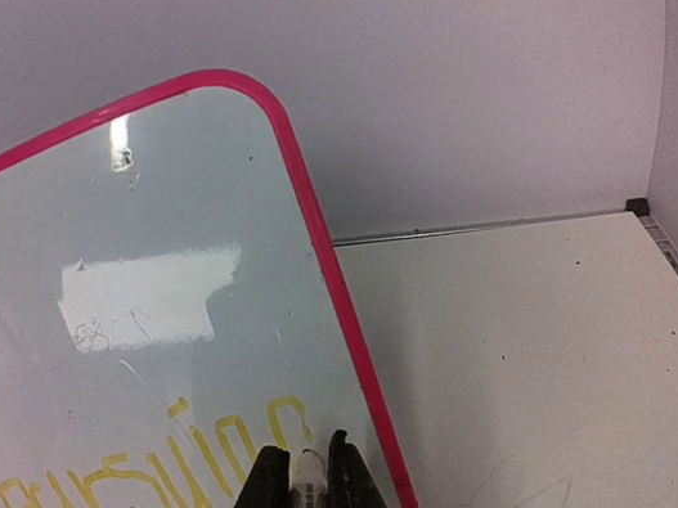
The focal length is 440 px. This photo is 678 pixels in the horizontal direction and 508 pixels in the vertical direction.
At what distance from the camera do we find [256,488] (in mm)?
74

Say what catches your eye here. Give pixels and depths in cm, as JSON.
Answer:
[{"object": "white marker", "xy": [313, 504], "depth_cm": 7.5}]

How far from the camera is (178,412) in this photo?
5.00 inches

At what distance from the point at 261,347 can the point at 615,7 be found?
1.523 feet

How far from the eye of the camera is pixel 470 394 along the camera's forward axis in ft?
1.071

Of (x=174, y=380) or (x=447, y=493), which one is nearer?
(x=174, y=380)

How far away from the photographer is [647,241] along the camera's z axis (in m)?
0.405

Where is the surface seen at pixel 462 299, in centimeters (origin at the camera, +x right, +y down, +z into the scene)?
(11.7, 4.3, 41.0)

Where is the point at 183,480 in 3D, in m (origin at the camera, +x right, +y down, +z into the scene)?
(-0.050, 0.075, 0.126)

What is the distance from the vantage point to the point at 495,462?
276mm

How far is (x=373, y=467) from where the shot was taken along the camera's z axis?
13.7 centimetres

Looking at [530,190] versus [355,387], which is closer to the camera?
[355,387]

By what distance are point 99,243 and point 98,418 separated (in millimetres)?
58

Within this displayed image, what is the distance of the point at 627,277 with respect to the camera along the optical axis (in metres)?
0.377

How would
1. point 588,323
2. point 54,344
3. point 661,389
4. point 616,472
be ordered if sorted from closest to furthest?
point 54,344
point 616,472
point 661,389
point 588,323

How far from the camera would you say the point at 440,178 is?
1.635ft

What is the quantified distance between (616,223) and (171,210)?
0.486 metres

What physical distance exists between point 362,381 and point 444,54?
377 mm
